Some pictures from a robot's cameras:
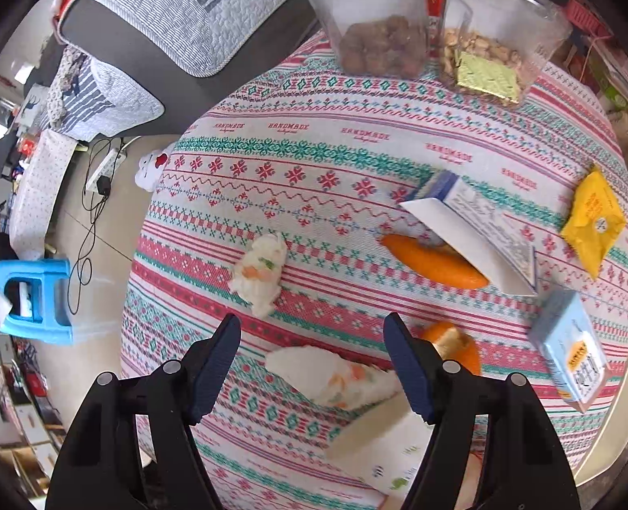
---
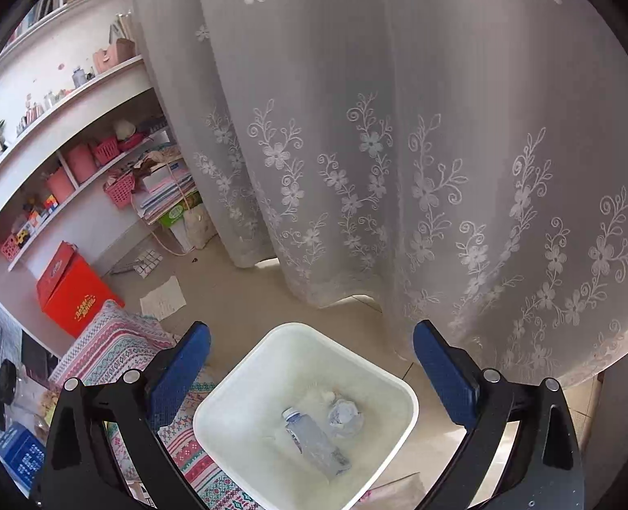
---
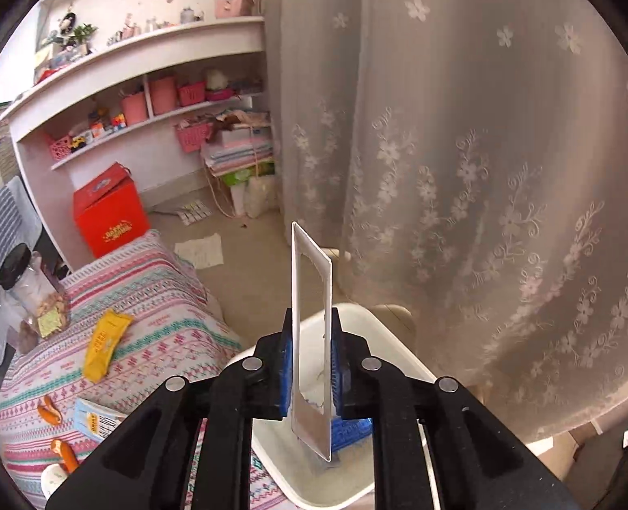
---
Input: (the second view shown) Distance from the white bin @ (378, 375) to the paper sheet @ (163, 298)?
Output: 80.4cm
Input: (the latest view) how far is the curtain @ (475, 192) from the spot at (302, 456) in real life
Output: 57.7cm
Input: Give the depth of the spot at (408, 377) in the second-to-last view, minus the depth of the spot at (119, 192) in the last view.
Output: -14.2cm
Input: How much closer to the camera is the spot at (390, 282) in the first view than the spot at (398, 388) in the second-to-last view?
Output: 7.9cm
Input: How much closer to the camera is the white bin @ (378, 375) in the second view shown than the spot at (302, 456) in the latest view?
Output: 10.8cm
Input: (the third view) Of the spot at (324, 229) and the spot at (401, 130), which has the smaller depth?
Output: the spot at (401, 130)
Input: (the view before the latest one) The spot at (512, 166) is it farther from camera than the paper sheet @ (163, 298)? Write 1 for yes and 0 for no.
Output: 0
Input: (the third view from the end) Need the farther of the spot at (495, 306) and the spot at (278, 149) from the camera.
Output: the spot at (278, 149)
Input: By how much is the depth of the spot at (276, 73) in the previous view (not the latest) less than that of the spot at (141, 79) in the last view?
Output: 35.2cm
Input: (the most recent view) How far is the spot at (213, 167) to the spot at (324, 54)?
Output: 51.9cm
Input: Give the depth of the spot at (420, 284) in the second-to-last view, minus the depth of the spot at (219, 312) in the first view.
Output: 11.0cm
